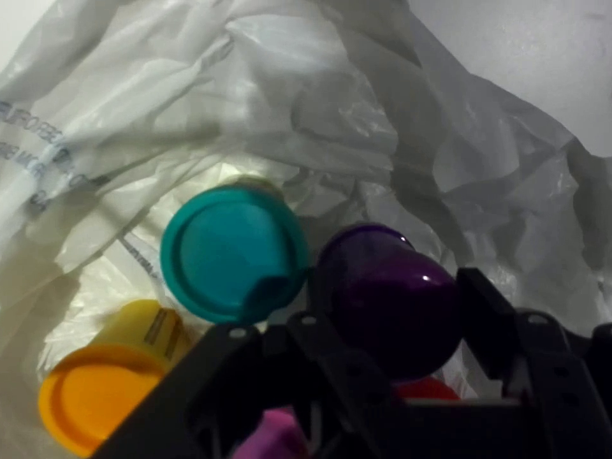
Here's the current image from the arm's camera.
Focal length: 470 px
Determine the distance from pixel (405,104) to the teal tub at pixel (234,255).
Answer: My estimate is 7.7 cm.
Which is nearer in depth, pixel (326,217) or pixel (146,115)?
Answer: Pixel (146,115) is closer.
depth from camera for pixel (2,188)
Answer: Depth: 15.3 cm.
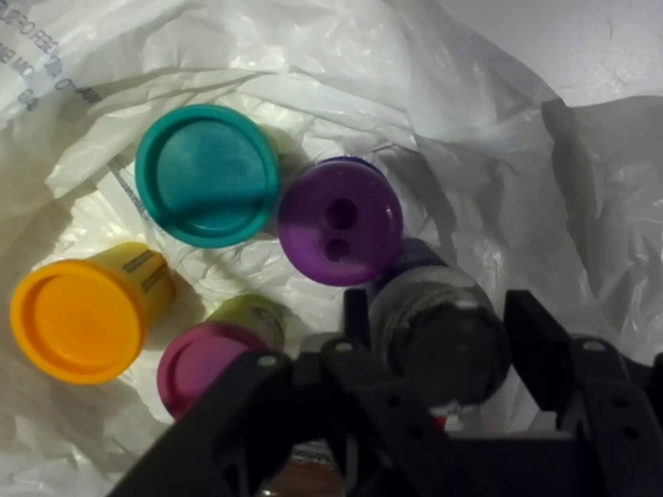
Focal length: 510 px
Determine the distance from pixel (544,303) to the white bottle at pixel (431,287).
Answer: My estimate is 8.7 cm.
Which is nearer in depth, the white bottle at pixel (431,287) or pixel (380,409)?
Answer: Pixel (380,409) is closer.
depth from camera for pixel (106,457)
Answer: Depth: 23.9 cm.
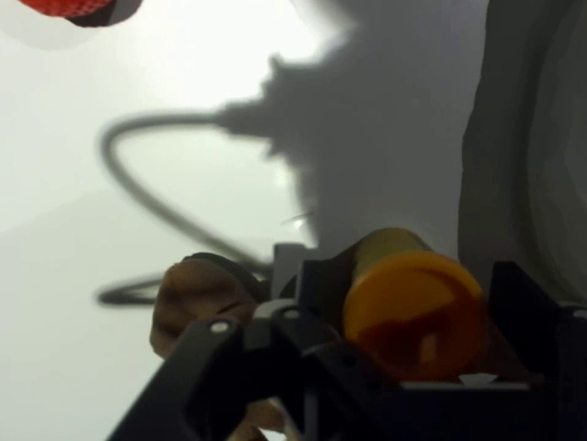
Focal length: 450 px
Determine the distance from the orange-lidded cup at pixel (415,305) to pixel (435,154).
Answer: My estimate is 7.6 cm.
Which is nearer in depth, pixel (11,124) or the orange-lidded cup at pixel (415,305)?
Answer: The orange-lidded cup at pixel (415,305) is closer.
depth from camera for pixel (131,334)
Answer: Depth: 23.0 cm.
